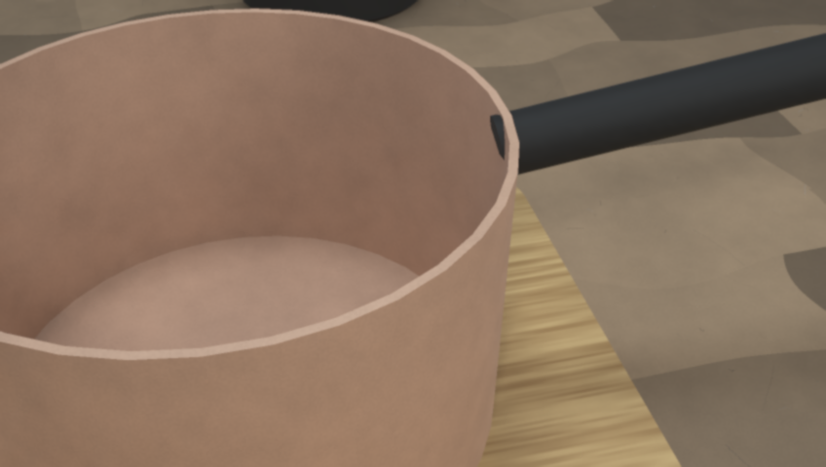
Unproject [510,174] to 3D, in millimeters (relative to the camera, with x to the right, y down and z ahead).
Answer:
(30, -18, 298)

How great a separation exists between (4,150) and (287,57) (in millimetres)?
115

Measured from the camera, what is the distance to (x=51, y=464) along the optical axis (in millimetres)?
270

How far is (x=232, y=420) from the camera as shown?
0.252 metres

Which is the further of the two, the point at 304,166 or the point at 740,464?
the point at 304,166

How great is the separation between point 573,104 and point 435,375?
0.104 m

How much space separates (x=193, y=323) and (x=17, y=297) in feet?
0.228

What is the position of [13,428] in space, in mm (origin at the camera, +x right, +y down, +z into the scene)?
(-109, 53, 266)

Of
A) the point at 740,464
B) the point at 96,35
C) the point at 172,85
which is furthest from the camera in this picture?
the point at 172,85

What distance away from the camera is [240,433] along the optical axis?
256mm

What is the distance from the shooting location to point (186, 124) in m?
0.416

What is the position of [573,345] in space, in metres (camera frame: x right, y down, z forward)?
(0.066, 0.046, 0.403)

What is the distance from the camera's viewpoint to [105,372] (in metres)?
0.238

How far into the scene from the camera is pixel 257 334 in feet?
1.323

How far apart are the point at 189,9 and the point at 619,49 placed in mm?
290

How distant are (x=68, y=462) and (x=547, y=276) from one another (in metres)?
0.235

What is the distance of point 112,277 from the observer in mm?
433

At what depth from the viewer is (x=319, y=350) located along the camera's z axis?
247 mm

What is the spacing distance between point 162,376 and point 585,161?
322 mm

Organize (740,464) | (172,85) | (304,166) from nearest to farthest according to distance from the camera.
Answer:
1. (740,464)
2. (172,85)
3. (304,166)

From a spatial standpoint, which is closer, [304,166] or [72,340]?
[72,340]

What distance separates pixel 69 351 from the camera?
0.237m

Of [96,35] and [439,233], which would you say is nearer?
[96,35]
